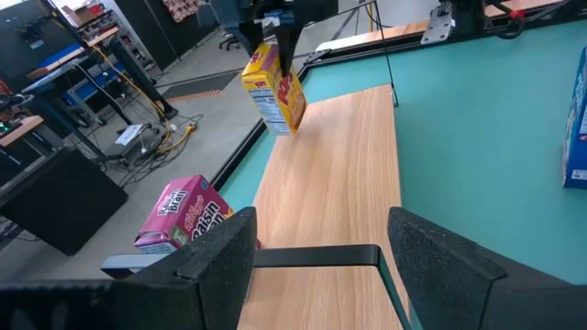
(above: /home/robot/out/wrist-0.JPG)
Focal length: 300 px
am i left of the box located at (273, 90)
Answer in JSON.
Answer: {"answer": false}
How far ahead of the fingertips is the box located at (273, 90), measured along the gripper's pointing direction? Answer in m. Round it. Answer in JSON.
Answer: {"answer_m": 0.32}
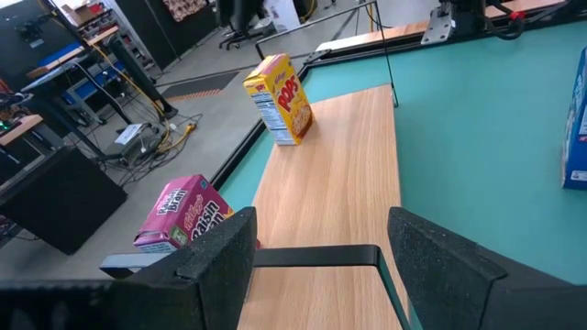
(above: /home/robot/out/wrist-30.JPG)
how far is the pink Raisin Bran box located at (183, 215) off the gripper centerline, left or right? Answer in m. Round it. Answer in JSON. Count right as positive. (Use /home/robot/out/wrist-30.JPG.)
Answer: {"right_m": -0.11}
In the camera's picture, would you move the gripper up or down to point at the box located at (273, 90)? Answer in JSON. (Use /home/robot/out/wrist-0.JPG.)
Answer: {"answer": "up"}
